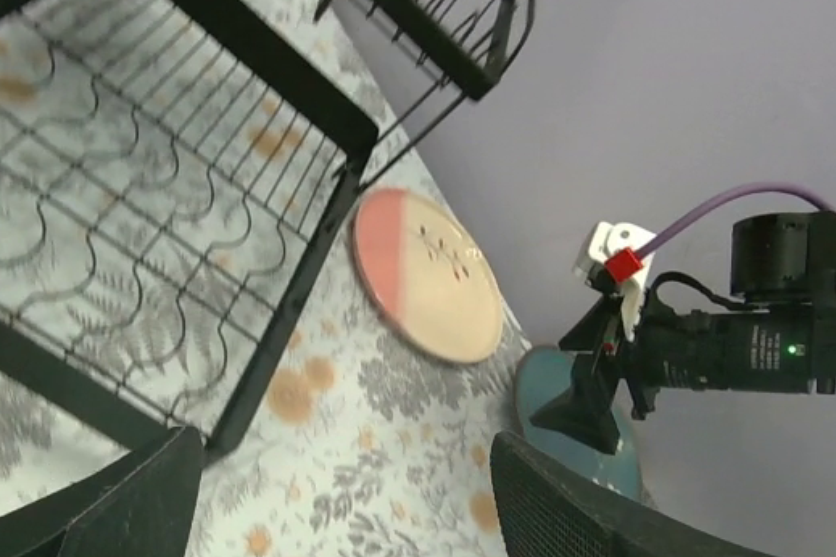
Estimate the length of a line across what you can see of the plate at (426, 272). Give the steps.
True span: about 21.3 cm
Edge pixels: (369, 194), (486, 357)
Apparent span = sqrt((486 - 369)^2 + (357 - 194)^2) = 201 px
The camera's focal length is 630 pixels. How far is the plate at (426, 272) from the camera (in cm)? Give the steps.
Depth = focal length * true span / apparent span = 630 * 21.3 / 201 = 66.8 cm
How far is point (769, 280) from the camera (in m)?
0.419
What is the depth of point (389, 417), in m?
0.552
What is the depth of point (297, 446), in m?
0.478
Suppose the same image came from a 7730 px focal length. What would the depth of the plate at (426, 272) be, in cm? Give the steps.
Depth = focal length * true span / apparent span = 7730 * 21.3 / 201 = 819.1 cm
